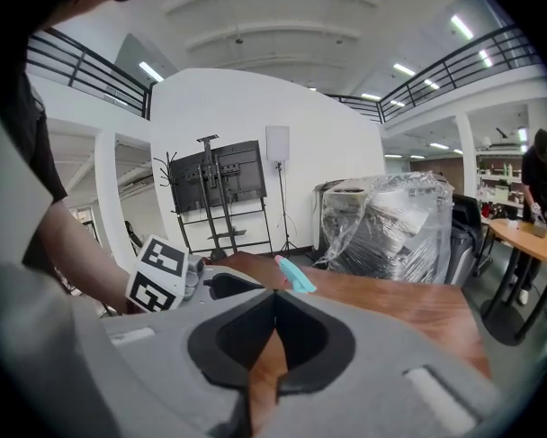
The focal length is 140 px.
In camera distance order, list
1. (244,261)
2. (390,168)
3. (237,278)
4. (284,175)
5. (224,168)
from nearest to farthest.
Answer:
(237,278)
(244,261)
(224,168)
(284,175)
(390,168)

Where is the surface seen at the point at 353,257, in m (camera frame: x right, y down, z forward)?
(0.387, 0.186, 0.591)

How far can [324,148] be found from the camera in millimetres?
1637

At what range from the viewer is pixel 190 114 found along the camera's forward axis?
1.37 meters

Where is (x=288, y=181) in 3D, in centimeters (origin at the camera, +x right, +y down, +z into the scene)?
(18.2, -46.2, 164.0)

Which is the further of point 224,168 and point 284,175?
point 284,175

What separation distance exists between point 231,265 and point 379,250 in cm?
64.8

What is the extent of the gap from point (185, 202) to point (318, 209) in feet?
5.10

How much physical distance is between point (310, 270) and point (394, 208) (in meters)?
0.39

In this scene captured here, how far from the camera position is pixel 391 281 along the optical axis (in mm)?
326

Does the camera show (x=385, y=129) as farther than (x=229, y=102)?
Yes

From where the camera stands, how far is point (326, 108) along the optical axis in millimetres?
1568

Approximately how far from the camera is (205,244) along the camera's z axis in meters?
1.75

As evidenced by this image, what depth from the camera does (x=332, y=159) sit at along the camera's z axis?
1.67 metres

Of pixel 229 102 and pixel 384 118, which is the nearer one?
pixel 229 102

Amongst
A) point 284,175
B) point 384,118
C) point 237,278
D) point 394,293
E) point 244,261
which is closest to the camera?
point 237,278

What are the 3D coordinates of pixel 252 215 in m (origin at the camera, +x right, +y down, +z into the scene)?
(-0.262, -0.039, 1.671)

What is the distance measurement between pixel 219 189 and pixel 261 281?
125.0 cm

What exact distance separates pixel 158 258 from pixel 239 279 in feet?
0.45

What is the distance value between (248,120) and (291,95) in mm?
737

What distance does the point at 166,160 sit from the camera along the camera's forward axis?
4.316 ft

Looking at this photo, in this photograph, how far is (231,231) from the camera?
1.48 meters

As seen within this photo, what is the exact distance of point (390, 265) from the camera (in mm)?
419
